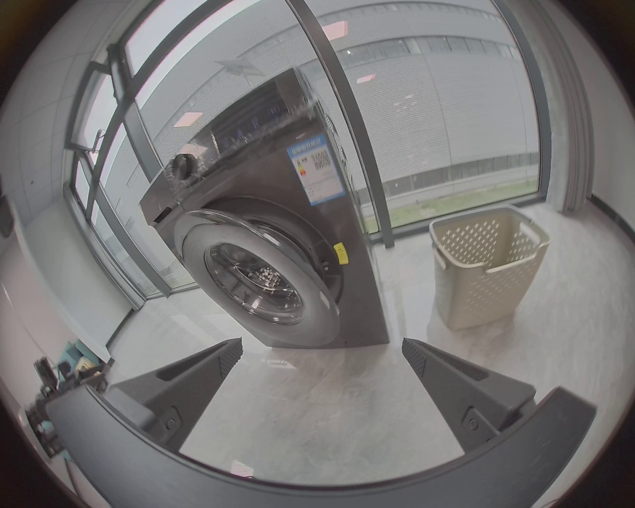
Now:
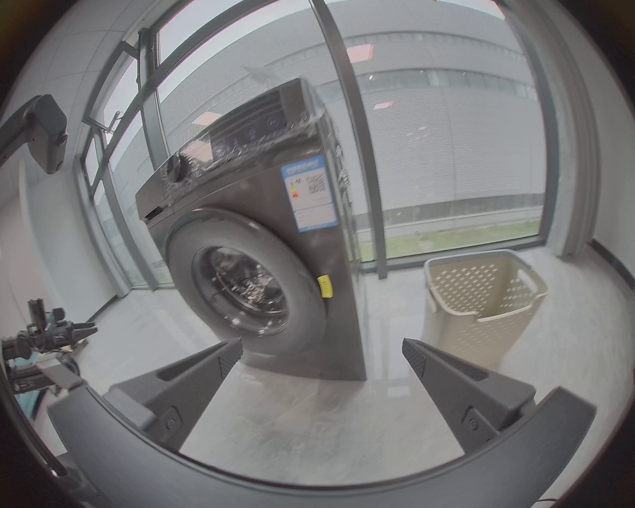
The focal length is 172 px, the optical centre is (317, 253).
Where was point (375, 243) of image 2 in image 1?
[378, 216]
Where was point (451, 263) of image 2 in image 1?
[455, 222]
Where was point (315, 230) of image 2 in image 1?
[325, 202]
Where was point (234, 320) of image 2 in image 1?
[252, 307]
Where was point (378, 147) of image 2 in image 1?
[368, 120]
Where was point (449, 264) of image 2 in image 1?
[452, 224]
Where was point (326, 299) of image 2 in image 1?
[342, 267]
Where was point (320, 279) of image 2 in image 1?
[336, 247]
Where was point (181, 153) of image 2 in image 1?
[184, 151]
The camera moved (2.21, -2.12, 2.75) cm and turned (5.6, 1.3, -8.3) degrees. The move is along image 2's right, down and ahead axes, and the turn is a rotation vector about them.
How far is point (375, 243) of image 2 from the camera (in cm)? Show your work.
Same point in image 1: (378, 216)
Lens distortion: small
Without the rotation = (378, 216) rotated by (-5.6, -1.3, 8.3) degrees = (376, 242)
Parallax in x = 376 − 375 = 1 px, too small to triangulate
Depth ≈ 93.6 cm
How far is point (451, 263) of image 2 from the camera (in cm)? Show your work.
Same point in image 1: (455, 222)
Lens distortion: too large to triangulate
Depth ≈ 50.5 cm
